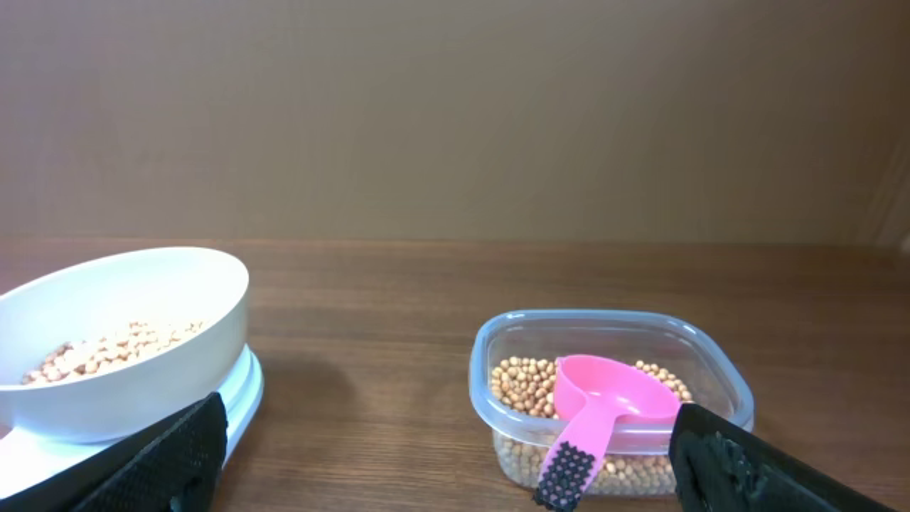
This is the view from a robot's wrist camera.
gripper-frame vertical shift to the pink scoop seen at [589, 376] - down: 13.5 centimeters
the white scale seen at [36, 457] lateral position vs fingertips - left: 25.1 centimeters
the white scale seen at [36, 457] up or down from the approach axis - down
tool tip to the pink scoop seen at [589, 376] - 24.4 centimeters
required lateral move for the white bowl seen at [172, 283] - left
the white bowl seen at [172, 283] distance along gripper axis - 26.2 centimeters
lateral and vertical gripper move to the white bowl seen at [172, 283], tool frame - left: 23.1 centimeters; down: 10.8 centimeters
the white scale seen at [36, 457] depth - 27.7 centimeters
